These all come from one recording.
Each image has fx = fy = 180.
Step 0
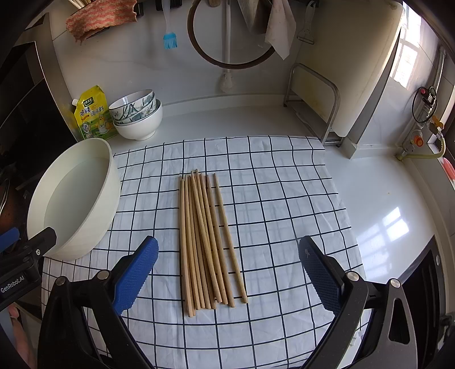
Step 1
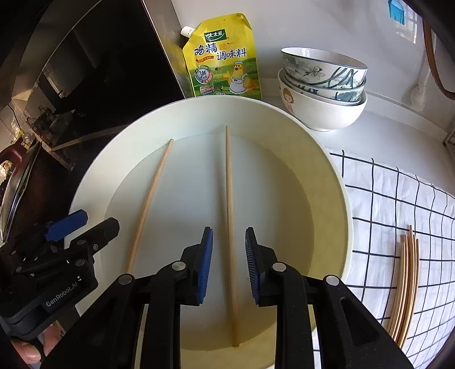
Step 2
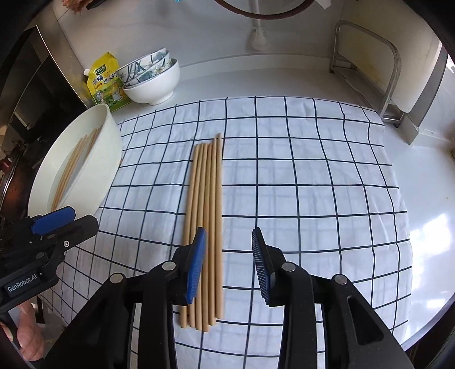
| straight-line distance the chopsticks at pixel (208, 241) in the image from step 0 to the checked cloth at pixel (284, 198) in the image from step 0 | 15.5 centimeters |
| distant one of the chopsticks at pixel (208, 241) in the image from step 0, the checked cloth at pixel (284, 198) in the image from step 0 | the checked cloth |
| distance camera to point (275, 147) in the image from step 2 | 22.6 centimeters |
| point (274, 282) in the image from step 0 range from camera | 23.0 centimeters |
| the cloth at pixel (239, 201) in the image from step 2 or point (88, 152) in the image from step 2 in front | the cloth at pixel (239, 201) in the image from step 2 |
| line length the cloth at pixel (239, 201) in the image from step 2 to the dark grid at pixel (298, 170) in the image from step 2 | 8.4 centimeters |
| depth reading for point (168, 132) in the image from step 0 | 42.5 centimeters |
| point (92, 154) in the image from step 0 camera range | 33.8 centimeters |
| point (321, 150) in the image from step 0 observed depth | 34.4 centimeters |
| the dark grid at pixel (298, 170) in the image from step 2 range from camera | 20.5 centimeters |
